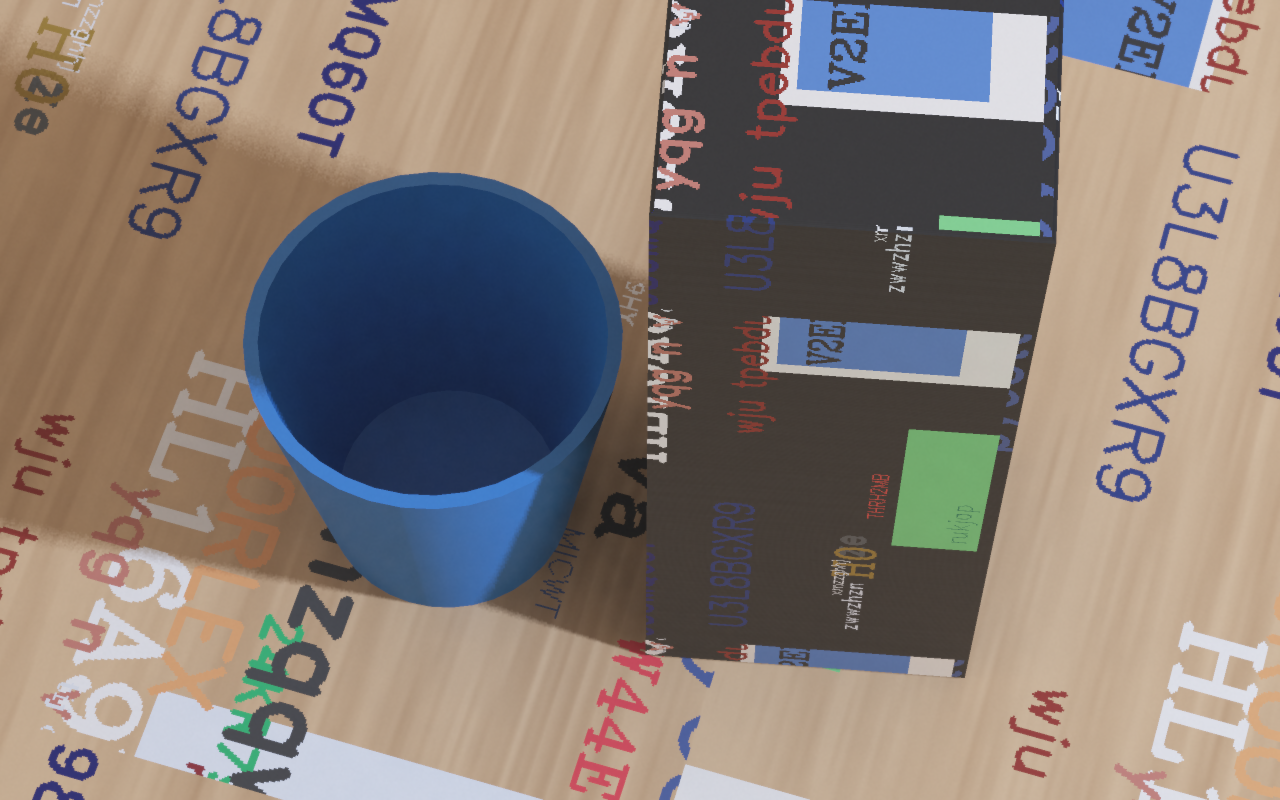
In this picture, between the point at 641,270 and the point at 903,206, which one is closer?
the point at 903,206

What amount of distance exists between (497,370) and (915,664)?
4.44 inches

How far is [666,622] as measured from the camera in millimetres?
790

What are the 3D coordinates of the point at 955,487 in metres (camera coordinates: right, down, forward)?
(0.061, 0.017, 0.719)

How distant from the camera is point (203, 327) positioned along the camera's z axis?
0.843m

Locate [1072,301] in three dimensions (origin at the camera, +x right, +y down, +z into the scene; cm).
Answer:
(9.9, -2.2, 84.6)

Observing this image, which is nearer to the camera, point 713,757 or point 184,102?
point 713,757

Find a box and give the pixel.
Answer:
(842, 320)

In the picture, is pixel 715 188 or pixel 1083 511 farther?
pixel 1083 511

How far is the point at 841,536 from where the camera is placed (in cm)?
74.4

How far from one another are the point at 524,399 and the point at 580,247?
0.067 metres

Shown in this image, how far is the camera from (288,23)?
2.885 feet

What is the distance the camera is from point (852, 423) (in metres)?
0.698

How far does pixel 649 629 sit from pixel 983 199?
0.622 ft

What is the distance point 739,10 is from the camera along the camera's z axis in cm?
65.0

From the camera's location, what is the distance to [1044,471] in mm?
827

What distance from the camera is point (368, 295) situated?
79.6cm

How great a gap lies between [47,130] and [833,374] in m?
0.261
